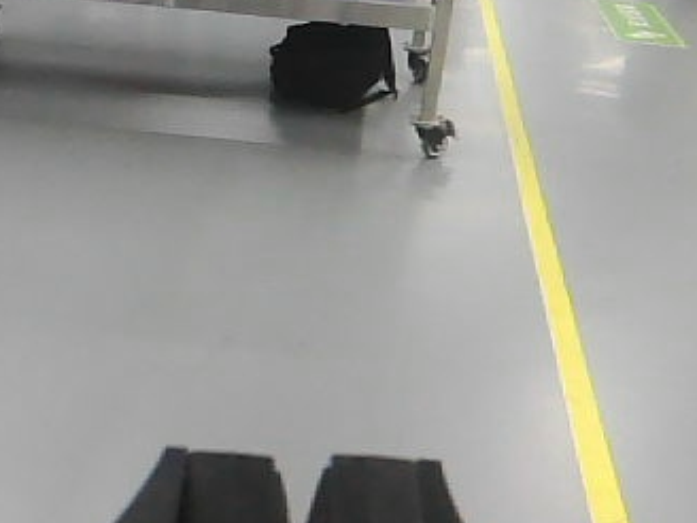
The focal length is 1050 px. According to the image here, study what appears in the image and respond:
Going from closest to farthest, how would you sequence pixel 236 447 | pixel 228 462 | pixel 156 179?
1. pixel 228 462
2. pixel 236 447
3. pixel 156 179

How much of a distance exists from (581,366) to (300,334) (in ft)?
1.67

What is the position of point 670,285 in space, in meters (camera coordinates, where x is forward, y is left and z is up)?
(2.262, -0.667, -0.053)

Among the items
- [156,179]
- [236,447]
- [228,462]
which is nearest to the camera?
[228,462]

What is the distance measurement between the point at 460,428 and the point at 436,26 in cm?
121.2

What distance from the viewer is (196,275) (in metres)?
2.07

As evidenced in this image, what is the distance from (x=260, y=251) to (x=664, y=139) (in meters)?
1.42

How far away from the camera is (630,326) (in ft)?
6.85

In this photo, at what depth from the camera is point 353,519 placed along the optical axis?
10.4 centimetres

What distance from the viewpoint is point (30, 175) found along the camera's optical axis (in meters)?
2.41

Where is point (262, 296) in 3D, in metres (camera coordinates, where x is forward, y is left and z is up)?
(2.032, 0.168, -0.069)

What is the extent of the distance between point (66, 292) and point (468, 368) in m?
0.76

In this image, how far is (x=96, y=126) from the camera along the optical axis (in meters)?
2.73

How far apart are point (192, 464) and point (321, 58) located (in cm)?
290.3

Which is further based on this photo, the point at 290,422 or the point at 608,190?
the point at 608,190

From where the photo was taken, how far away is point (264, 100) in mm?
3031

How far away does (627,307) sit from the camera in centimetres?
216.1

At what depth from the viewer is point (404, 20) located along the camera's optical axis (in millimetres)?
2588

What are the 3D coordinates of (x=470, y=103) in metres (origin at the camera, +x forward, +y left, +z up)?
(3.203, -0.360, 0.471)

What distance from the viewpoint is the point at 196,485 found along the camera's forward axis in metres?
0.11

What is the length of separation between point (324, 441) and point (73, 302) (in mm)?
589

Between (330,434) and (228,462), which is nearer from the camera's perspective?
(228,462)

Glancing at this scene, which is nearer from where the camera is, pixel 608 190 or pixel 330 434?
pixel 330 434
